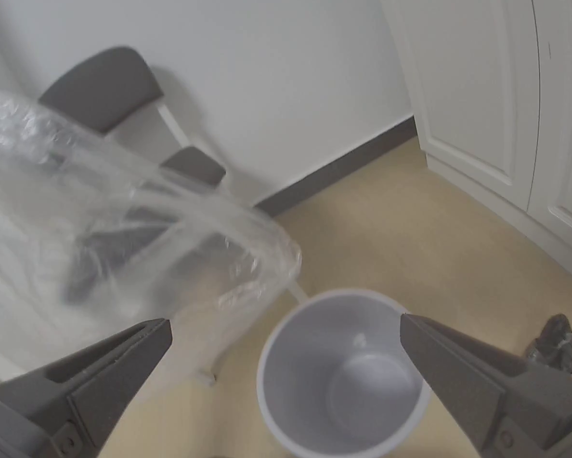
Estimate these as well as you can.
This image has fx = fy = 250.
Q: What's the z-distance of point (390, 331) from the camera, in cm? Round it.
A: About 37 cm
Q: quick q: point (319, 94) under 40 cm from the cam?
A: No
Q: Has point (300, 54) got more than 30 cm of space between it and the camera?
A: Yes
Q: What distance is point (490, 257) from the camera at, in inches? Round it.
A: About 19 in
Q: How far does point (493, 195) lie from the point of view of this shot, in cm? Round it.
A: About 52 cm
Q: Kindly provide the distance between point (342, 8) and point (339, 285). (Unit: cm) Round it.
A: About 84 cm
